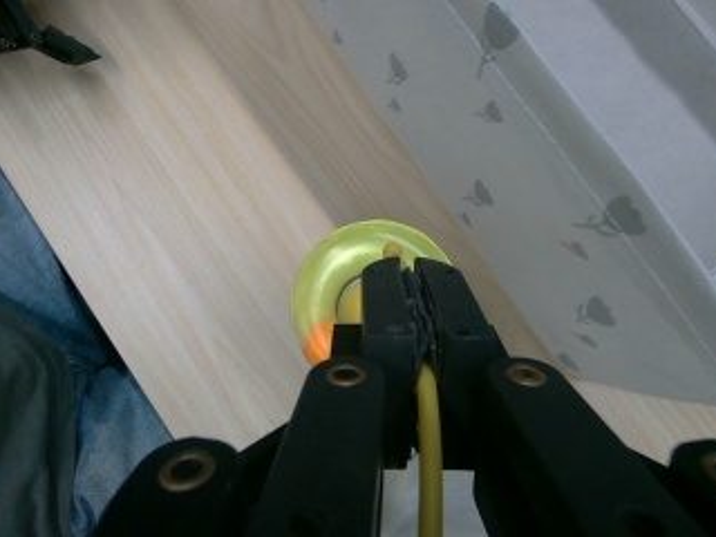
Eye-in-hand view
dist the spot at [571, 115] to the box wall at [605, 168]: 0.026 metres
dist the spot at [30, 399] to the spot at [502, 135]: 0.373 metres
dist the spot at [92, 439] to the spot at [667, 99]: 0.539 metres
